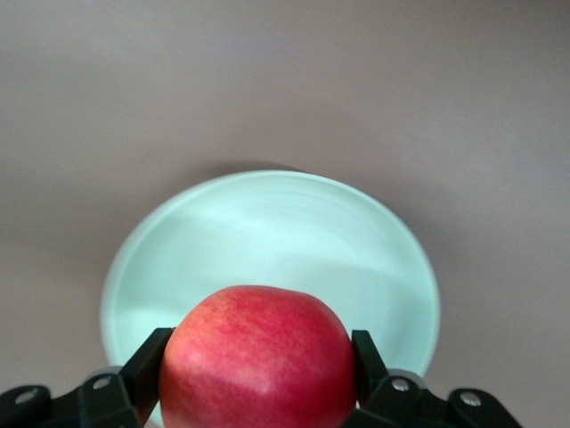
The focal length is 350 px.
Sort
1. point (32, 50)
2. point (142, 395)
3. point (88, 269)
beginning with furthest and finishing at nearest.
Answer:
point (88, 269) > point (32, 50) > point (142, 395)

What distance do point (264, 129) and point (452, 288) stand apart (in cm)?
17.8

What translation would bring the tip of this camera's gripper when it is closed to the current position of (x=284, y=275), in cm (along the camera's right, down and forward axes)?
(0.9, -1.8, 7.4)

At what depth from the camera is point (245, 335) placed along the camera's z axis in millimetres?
120

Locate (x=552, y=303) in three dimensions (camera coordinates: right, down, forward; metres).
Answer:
(0.202, 0.067, 0.260)

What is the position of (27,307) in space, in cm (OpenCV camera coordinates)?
(-18.8, 6.6, 24.6)

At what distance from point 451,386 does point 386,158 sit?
193 millimetres

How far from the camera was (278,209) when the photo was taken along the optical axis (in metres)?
0.224

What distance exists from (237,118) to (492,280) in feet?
0.711

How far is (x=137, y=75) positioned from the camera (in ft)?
0.686

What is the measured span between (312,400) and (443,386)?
21.1 cm

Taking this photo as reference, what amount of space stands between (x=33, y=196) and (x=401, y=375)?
244 millimetres

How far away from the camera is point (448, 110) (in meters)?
0.221

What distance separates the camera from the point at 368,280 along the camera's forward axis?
0.238 metres

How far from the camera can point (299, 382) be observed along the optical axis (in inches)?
4.47

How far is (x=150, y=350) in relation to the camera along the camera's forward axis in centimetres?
13.1

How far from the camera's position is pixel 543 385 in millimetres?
276

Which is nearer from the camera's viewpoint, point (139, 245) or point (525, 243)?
point (139, 245)

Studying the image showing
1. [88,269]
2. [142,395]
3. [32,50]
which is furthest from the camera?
[88,269]

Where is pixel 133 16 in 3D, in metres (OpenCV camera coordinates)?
(-0.090, -0.117, 0.200)

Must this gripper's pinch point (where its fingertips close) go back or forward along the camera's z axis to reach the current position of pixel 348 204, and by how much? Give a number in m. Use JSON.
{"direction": "forward", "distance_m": 0.055}

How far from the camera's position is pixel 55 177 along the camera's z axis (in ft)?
0.733

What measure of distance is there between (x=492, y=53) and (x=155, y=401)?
0.262m

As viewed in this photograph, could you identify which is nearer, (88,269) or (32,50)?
(32,50)

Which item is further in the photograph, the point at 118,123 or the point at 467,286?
the point at 467,286

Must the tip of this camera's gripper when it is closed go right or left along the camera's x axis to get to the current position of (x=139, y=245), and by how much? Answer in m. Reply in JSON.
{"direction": "left", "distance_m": 0.082}

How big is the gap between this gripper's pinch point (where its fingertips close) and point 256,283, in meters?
0.078
